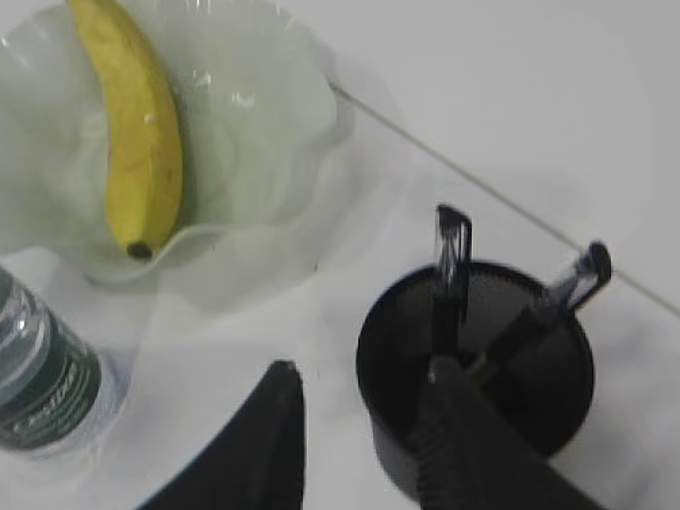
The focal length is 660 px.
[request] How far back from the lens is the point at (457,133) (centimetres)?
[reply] Close to 41.8 cm.
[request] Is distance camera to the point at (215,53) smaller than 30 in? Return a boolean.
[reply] true
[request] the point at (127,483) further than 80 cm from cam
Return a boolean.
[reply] false
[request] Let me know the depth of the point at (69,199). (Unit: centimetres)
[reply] Somewhere near 41.1 cm.
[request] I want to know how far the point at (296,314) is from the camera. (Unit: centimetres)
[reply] 36.3 cm or so.
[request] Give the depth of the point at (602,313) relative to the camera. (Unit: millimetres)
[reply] Somewhere near 347 mm.
